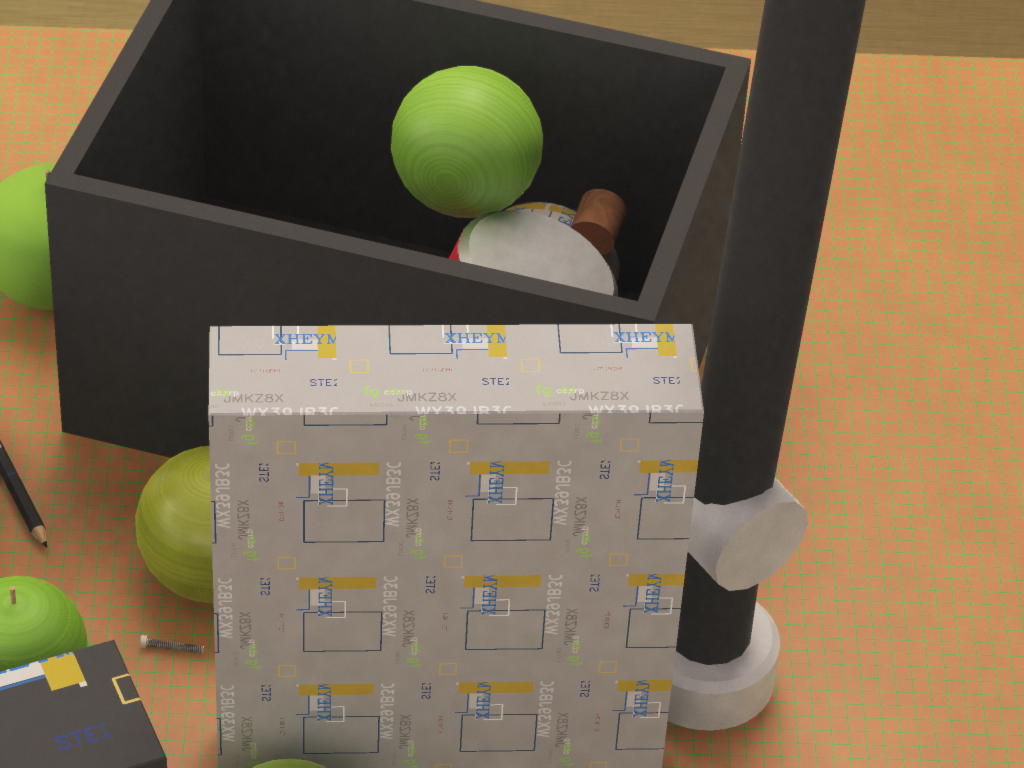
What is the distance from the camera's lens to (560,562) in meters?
1.475

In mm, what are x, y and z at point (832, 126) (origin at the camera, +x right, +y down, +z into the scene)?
(130, -105, 1397)

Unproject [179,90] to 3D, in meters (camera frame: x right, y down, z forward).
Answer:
(-0.173, -0.153, 1.786)

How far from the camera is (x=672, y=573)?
1.484 metres

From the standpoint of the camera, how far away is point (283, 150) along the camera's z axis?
184.2 cm

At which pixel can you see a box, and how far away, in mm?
(449, 542), 1462 mm

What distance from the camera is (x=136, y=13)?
9.955 feet

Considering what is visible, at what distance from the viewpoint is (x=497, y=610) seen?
1495 mm

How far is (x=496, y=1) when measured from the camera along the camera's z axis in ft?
10.066

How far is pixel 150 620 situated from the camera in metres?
1.668

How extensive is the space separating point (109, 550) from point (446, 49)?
31.0 centimetres

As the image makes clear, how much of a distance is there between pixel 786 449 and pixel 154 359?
0.329 metres

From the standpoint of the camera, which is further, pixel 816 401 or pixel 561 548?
pixel 816 401

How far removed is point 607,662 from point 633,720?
0.043 meters

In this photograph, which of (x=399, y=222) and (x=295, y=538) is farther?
(x=399, y=222)

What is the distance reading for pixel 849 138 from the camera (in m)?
1.945

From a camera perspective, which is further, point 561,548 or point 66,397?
point 66,397

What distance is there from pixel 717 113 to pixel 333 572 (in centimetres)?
35.6
